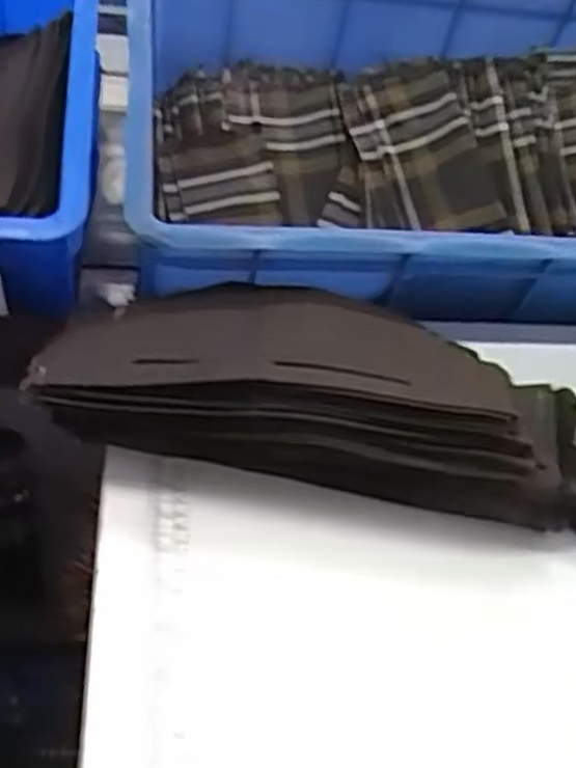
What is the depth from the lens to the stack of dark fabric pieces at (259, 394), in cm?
51.1
